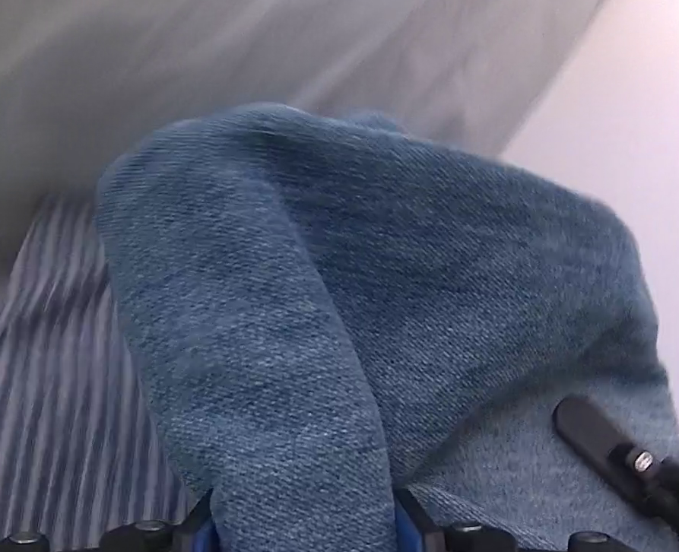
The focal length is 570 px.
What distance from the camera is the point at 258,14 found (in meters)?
0.30

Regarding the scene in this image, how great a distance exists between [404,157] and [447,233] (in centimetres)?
2.4

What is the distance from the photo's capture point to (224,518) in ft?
0.35

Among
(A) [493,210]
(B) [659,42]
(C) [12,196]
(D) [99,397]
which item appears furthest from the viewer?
(B) [659,42]

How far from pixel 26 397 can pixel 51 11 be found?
0.674 feet

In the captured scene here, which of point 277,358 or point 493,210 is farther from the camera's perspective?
point 493,210

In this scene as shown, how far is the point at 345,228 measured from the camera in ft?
0.49

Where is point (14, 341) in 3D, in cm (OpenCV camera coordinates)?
(-16.7, 2.9, 25.8)

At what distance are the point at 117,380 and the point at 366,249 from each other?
0.634 feet

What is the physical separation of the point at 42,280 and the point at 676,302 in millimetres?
416

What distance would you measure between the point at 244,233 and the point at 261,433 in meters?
0.05

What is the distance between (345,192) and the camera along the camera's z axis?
14.9 cm

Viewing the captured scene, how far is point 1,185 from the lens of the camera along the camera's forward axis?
31.9 centimetres

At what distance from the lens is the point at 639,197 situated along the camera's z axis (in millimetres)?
390

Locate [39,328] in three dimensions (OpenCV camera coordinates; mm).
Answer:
(-160, 23, 273)

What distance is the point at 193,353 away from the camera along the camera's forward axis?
0.408ft

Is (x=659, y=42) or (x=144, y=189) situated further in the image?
(x=659, y=42)

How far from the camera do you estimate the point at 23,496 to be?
0.740ft

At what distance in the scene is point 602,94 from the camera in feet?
1.38

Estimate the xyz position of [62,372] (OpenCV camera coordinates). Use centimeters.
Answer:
(-14.4, 4.7, 26.8)

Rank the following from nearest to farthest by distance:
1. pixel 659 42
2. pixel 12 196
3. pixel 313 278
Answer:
pixel 313 278
pixel 12 196
pixel 659 42

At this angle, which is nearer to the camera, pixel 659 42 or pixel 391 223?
pixel 391 223

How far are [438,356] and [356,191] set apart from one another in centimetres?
4.8
